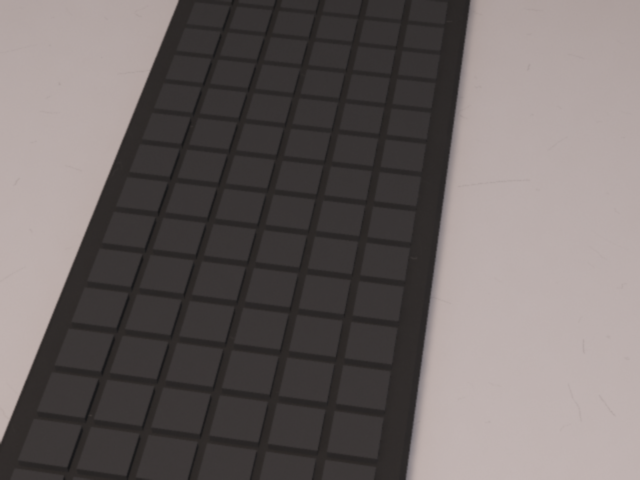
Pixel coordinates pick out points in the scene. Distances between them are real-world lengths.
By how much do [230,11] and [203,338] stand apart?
7.44 inches

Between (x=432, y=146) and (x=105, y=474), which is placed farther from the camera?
(x=432, y=146)

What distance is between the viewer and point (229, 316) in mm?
437

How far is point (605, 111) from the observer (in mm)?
539

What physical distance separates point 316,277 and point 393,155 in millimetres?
71

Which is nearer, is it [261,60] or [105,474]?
[105,474]

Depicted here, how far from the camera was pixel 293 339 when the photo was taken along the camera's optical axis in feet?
1.410

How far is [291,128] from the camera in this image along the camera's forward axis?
0.508 meters

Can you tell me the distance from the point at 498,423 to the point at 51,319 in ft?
0.519

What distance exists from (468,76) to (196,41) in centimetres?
11.9

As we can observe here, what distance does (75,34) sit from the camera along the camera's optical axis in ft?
1.878

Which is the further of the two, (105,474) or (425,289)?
(425,289)

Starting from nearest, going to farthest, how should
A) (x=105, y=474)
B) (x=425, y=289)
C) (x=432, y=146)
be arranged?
(x=105, y=474) → (x=425, y=289) → (x=432, y=146)

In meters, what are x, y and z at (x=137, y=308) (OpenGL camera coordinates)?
(-0.063, -0.024, -0.439)

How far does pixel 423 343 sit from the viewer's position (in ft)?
1.428

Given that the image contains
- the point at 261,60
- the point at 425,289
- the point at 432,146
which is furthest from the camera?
the point at 261,60

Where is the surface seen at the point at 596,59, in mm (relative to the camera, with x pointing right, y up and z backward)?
(123, 80, -563)

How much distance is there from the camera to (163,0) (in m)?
0.591

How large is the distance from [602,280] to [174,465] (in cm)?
17.9

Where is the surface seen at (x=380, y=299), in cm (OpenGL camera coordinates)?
(2.1, -2.1, -44.2)

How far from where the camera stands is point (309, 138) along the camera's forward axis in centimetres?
50.0

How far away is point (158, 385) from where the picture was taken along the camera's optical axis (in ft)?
1.377
